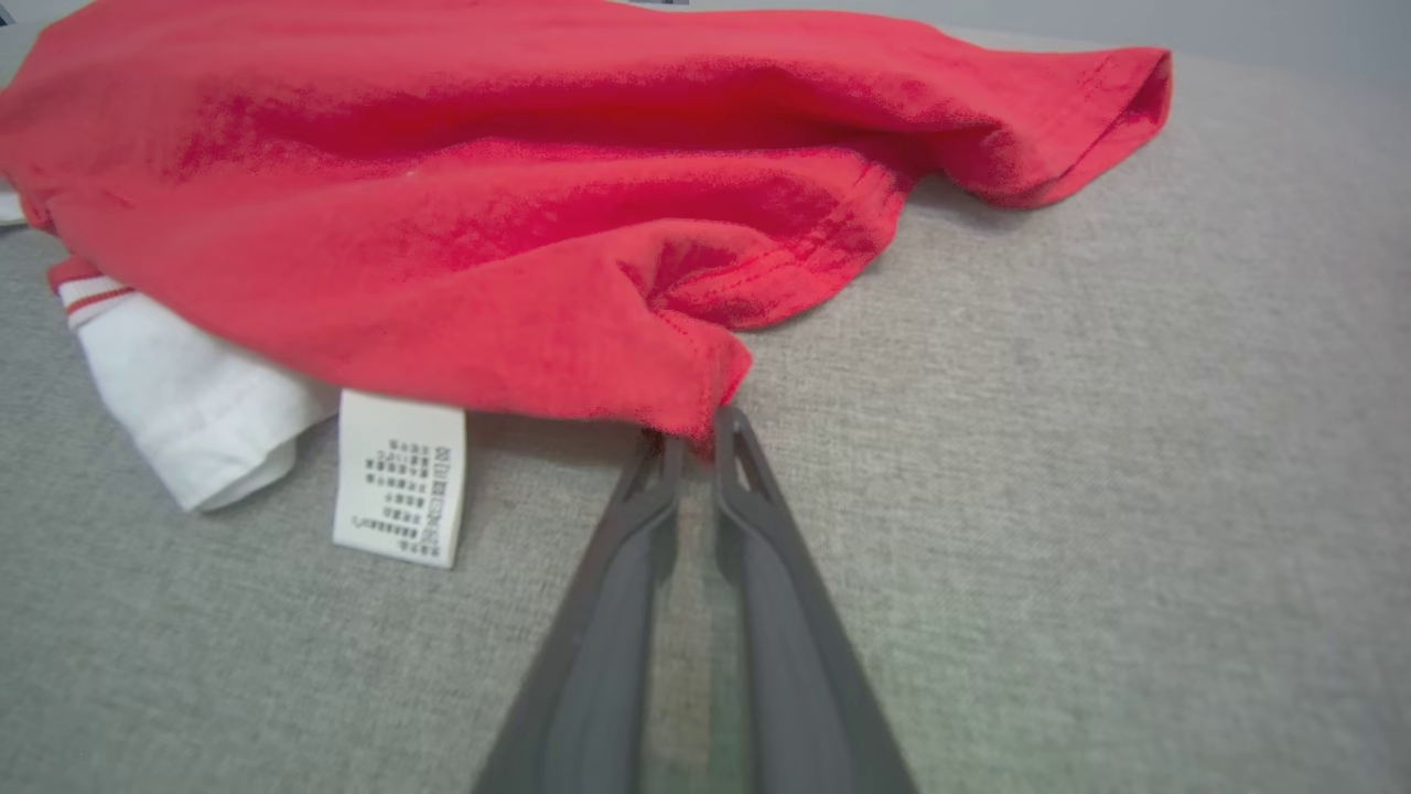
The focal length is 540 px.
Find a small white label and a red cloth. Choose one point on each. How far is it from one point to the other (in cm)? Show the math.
Small white label: pixel (399, 433), depth ≈ 10.0 cm
Red cloth: pixel (472, 200), depth ≈ 11.8 cm
Gap in the image plane ≈ 5.0 cm
Depth gap = 11.8 − 10.0 = 1.8 cm
Total distance = √(gap in the image plane² + depth gap²) = √(5.0² + 1.8²) = 5.3 cm
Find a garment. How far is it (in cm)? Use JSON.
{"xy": [213, 409], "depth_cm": 10.1}
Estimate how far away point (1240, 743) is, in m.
0.083
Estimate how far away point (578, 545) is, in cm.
10.1
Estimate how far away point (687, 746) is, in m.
0.084
